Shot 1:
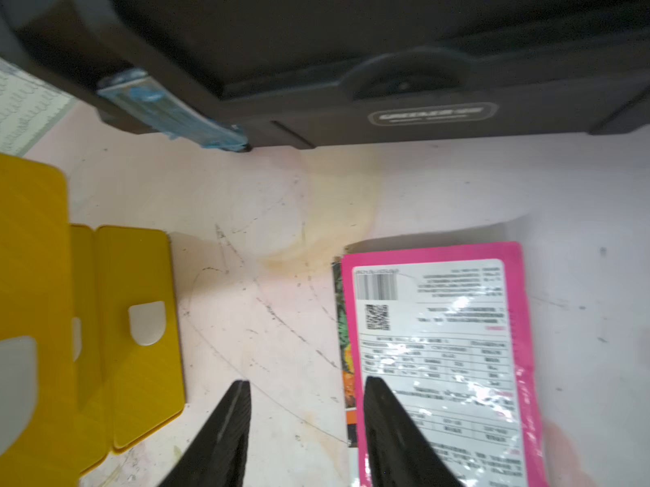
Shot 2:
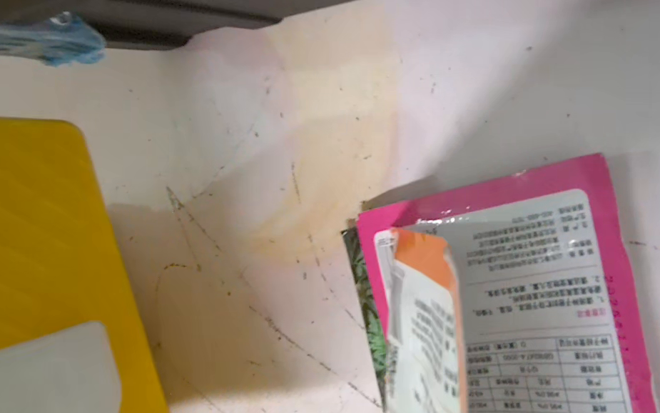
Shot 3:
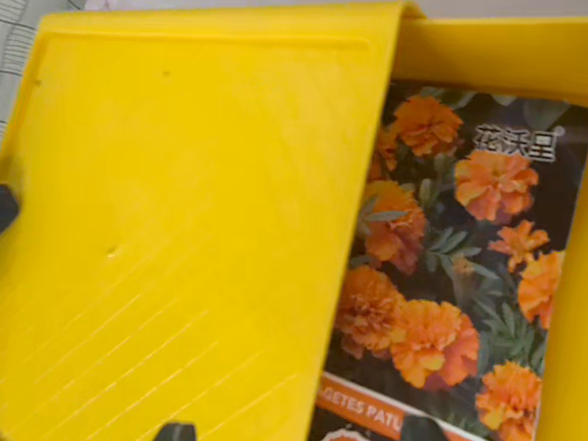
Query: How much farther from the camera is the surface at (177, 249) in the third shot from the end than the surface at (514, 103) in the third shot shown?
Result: 4.6 inches
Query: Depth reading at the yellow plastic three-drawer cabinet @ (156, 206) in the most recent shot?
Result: 7.9 inches
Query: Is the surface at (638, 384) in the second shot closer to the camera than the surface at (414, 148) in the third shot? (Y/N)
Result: Y
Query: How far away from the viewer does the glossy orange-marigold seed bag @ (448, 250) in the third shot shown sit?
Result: 7.6 inches
